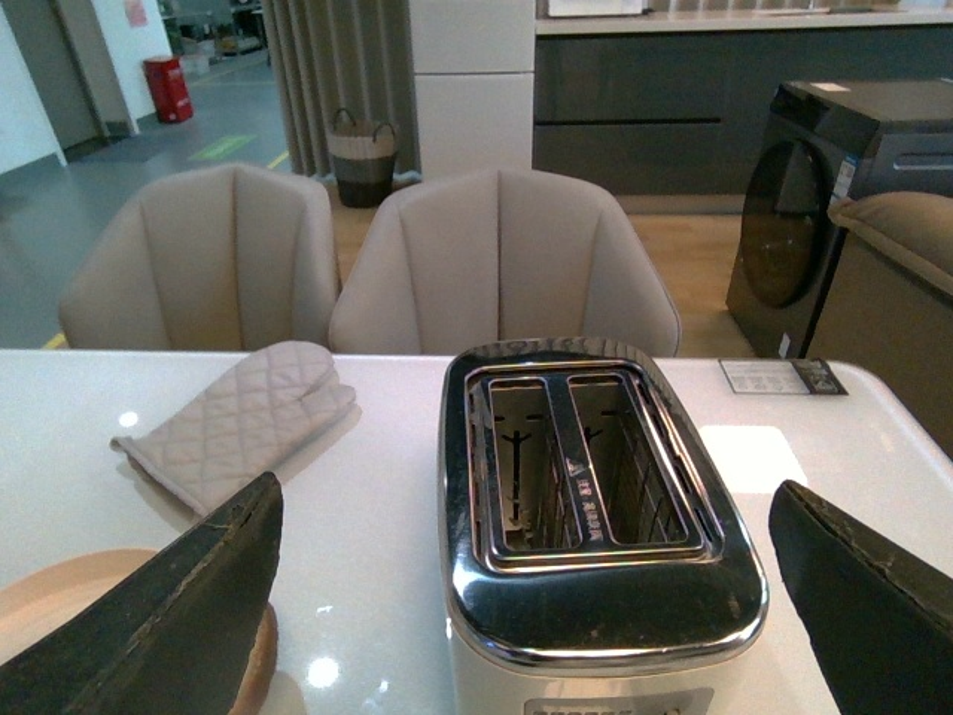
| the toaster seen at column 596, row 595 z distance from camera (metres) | 0.261 |
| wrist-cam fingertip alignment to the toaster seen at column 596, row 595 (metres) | right: 0.045 and down: 0.149 |
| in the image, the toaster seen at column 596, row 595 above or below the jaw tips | below |
